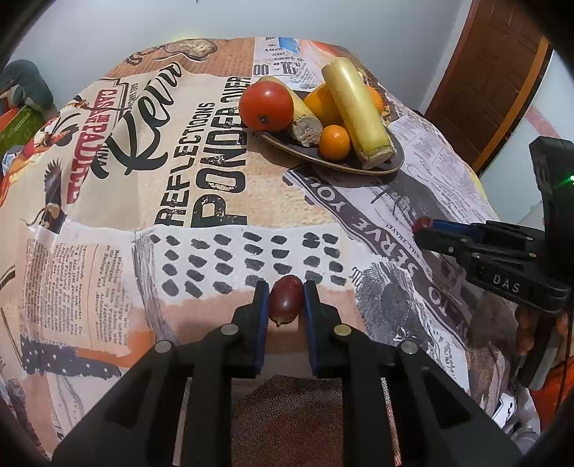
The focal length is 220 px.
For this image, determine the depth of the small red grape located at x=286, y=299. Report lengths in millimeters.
114 millimeters or so.
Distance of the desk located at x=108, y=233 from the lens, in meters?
Roughly 0.126 meters from the viewpoint.
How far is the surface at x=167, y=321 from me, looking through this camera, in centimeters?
I'd say 9.9 centimeters.
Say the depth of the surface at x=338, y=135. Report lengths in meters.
Close to 0.177 meters.
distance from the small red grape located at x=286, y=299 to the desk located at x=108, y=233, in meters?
Approximately 0.139 meters.
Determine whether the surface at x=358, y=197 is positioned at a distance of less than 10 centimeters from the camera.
No.
